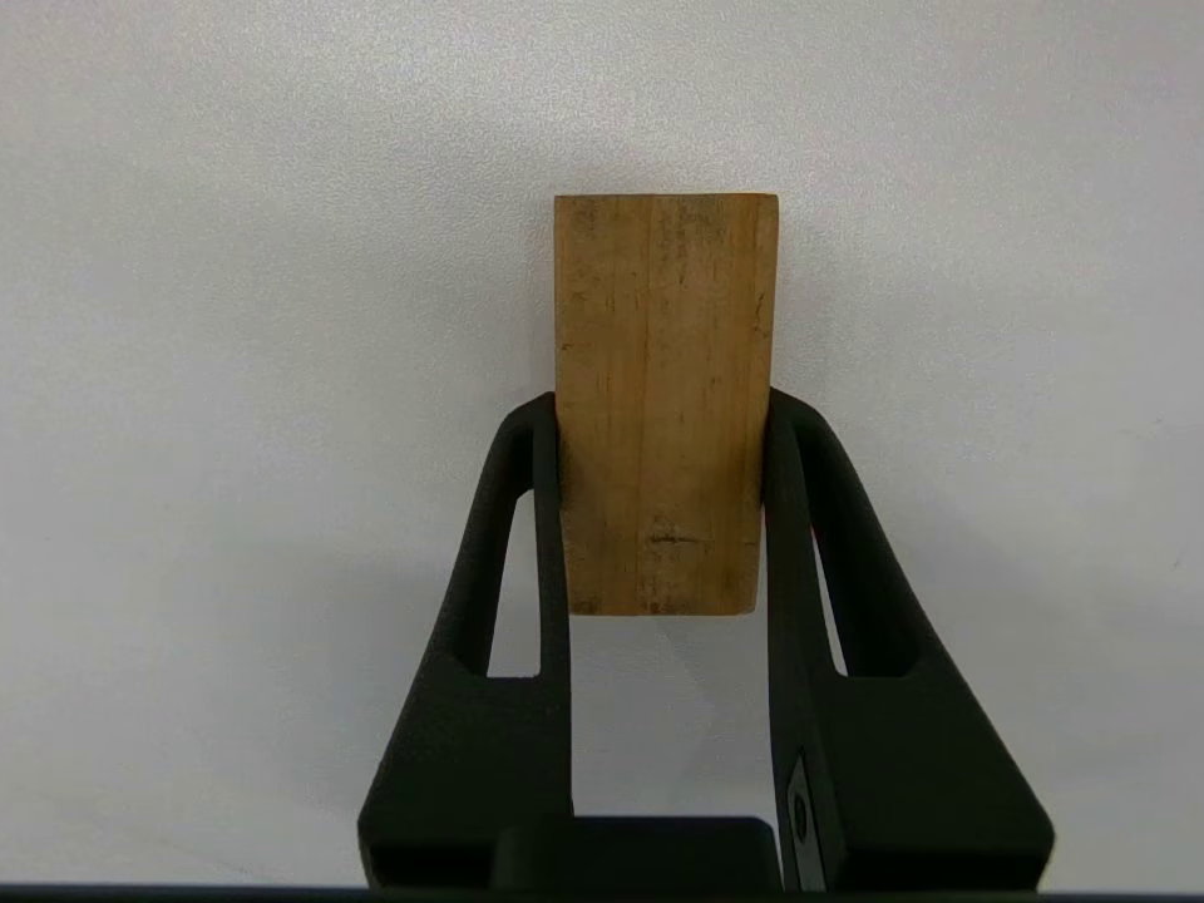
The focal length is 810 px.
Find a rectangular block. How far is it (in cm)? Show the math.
Position in the image: (665, 401)
Edges: (666, 195), (666, 615)
Size in the image = 615 - 195 = 420 px
Physical size ≈ 6.5 cm
Distance from the camera = focal length · physical size / size in the image = 810 · 6.5 / 420 = 12.5 cm
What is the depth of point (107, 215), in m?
0.142
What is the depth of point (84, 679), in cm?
16.3
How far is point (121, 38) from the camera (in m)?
0.134
